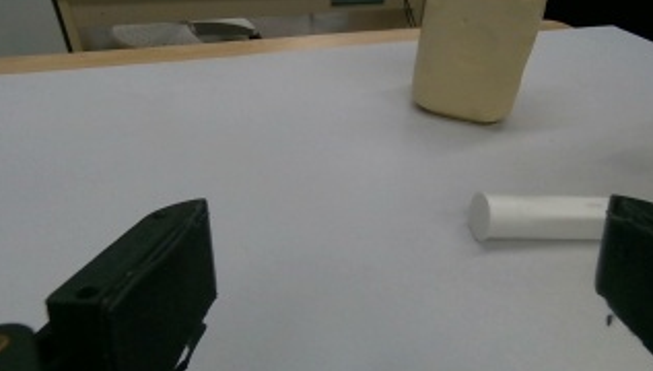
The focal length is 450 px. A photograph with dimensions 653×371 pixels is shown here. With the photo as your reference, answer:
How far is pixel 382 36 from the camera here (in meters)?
0.566

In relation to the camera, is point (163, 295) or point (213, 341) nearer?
point (163, 295)

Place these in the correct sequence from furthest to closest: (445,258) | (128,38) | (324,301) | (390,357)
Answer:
(128,38) → (445,258) → (324,301) → (390,357)

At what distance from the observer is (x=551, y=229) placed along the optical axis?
0.240 meters

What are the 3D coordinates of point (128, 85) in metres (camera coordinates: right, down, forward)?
(-0.160, -0.081, 0.376)

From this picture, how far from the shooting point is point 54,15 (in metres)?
1.227

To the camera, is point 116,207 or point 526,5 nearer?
point 116,207

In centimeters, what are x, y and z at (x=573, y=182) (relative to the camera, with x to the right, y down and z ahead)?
(17.0, -0.2, 29.6)

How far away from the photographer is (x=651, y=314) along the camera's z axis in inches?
2.90

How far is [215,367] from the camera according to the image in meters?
0.181

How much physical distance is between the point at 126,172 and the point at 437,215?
191mm

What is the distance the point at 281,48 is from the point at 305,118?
0.656 feet

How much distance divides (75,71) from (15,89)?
48mm

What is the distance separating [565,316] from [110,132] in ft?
0.989

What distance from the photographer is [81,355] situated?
2.50 inches

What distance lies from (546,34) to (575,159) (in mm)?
319

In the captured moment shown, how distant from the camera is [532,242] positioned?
0.247 m

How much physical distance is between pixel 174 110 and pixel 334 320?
22.2cm

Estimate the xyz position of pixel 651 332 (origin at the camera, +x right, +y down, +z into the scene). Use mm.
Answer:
(58, 26, 74)

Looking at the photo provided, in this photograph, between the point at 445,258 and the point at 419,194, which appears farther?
the point at 419,194

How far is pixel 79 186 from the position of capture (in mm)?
269

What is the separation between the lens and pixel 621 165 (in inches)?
12.46

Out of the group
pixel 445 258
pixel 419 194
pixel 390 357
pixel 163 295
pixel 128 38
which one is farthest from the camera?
pixel 128 38
